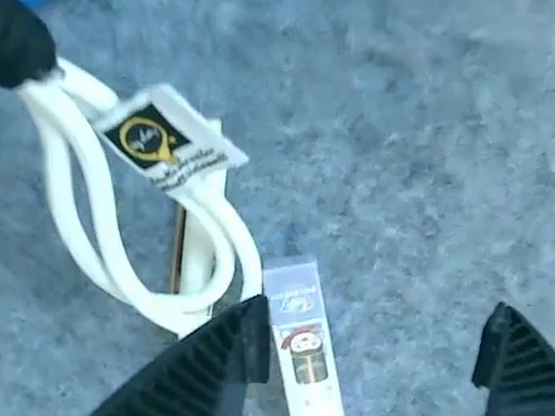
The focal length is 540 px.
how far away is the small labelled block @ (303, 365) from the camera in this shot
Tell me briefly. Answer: Approximately 16.3 centimeters.
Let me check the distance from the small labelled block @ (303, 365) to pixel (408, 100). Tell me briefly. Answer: Somewhere around 8.8 centimeters.
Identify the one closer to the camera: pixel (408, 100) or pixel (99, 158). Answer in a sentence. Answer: I'd say pixel (99, 158).
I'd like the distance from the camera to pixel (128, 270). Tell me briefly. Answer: Maybe 14.9 centimeters.
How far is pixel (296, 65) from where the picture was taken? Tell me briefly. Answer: Roughly 17.0 centimeters from the viewpoint.
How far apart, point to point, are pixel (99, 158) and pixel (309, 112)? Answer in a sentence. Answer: I get 6.7 centimeters.
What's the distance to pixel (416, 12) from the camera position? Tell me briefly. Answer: Roughly 16.8 centimeters.
